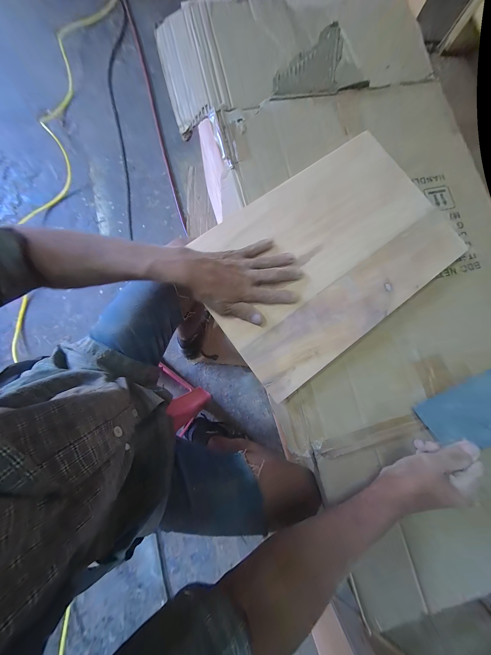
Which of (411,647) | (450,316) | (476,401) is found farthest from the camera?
(411,647)

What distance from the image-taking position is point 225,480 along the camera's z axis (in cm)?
37.0

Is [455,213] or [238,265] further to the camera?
[455,213]

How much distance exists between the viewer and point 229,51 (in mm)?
472

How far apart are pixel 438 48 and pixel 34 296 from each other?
86.93 inches

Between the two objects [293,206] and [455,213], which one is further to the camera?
[455,213]

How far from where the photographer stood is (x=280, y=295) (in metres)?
0.29

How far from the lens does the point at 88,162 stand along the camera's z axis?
93.2 centimetres

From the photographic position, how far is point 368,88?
0.40m

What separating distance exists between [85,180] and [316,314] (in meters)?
1.14

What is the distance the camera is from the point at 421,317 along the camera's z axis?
0.33m

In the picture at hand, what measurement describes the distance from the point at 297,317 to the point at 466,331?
276 mm

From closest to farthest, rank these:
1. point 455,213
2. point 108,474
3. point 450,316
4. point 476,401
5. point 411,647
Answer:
1. point 108,474
2. point 476,401
3. point 450,316
4. point 455,213
5. point 411,647

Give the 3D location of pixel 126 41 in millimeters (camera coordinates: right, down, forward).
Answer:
(-566, -1360, 993)

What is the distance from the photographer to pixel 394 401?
0.31 m

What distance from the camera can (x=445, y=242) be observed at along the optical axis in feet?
1.08

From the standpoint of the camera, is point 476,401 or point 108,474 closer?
point 108,474

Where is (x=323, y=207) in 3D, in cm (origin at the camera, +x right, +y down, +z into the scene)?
(12.4, -19.0, 33.1)

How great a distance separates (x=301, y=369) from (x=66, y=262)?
306mm

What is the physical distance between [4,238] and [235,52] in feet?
2.11

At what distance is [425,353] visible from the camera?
324 mm

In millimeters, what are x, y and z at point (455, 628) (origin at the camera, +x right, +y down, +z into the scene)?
(710, 1018, 707)

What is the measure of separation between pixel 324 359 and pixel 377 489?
16.8cm
